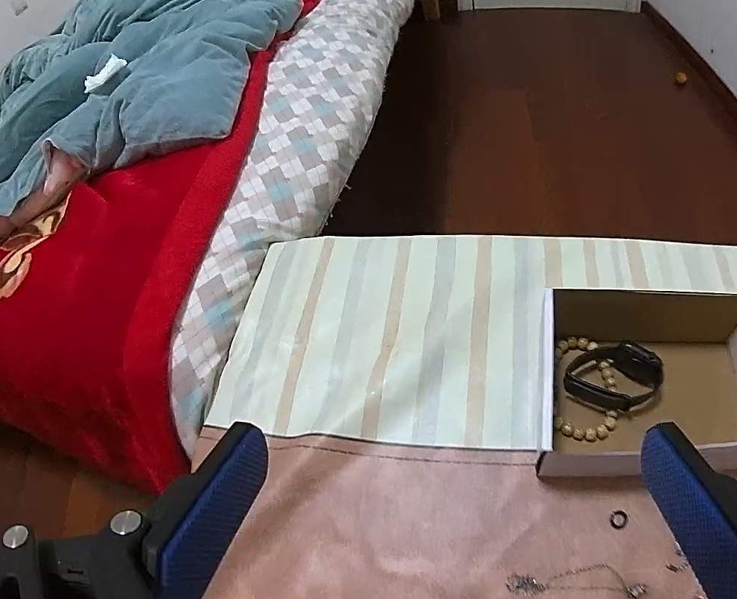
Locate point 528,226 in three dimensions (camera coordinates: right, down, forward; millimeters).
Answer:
(373, -172, 1015)

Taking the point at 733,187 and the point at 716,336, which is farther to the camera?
the point at 733,187

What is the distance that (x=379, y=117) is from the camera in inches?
55.94

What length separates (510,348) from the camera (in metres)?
0.361

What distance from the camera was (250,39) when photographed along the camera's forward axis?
0.671m

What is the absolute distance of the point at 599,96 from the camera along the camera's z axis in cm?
128.1

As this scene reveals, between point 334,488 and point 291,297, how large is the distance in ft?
0.639

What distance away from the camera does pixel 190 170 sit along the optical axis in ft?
1.767

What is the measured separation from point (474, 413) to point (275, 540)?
0.186m

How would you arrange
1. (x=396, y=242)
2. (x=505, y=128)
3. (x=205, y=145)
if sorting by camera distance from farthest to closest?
(x=505, y=128) > (x=205, y=145) > (x=396, y=242)

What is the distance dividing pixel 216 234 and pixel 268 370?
169mm

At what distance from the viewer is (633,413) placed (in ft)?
0.983

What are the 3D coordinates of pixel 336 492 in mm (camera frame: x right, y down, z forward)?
(-29, 146, 325)

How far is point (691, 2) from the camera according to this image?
1.179 metres

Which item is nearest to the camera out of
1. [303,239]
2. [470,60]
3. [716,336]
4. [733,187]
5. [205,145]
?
[716,336]

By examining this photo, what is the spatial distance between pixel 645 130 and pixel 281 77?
3.595ft

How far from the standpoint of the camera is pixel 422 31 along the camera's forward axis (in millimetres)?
1819

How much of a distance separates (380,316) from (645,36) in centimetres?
200.0

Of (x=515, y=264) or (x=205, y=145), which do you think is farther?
(x=205, y=145)

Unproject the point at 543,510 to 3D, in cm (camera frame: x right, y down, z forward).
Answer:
(11.8, 15.1, 28.1)

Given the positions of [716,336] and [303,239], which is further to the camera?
[303,239]

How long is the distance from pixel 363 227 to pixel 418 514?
894mm

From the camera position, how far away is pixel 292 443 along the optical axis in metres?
0.357
